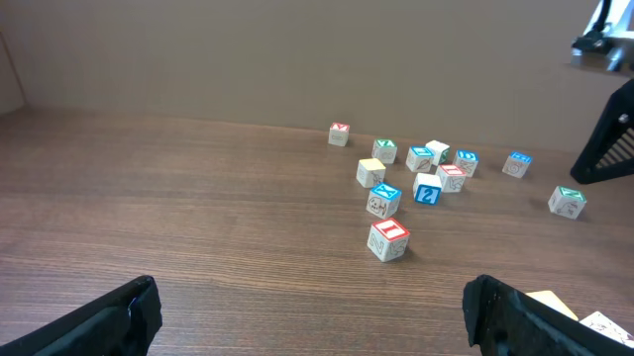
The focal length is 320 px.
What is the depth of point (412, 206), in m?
0.431
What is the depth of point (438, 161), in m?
0.522
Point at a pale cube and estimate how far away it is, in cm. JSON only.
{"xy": [388, 238], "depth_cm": 32.5}
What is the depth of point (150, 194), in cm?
39.6
